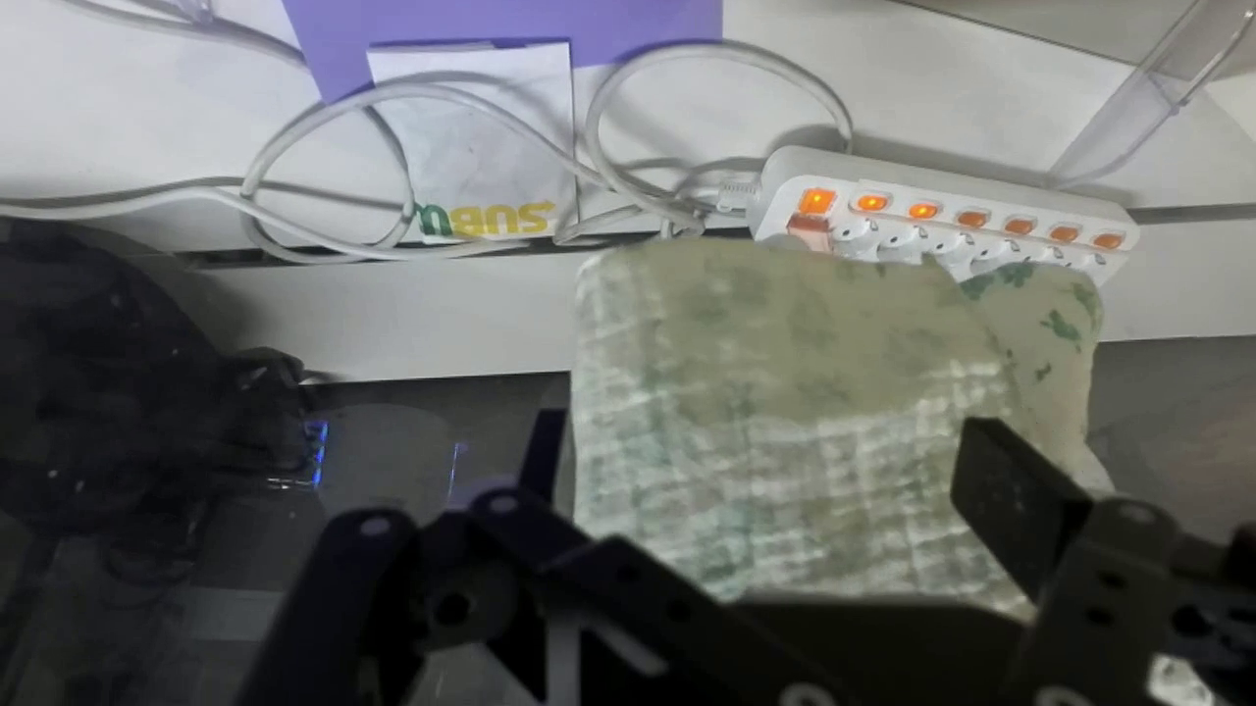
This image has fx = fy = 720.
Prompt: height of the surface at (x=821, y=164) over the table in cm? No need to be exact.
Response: 3

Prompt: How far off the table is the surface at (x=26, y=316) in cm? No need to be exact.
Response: 7

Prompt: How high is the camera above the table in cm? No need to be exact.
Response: 44

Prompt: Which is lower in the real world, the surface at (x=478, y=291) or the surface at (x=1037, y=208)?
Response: surface at (x=478, y=291)

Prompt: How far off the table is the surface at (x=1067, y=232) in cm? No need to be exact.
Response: 4

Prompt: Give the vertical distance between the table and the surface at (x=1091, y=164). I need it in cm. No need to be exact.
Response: 2

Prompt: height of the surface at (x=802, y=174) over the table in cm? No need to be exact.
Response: 4

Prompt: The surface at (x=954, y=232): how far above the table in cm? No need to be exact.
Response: 4

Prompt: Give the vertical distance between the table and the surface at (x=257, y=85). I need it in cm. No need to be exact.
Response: 0

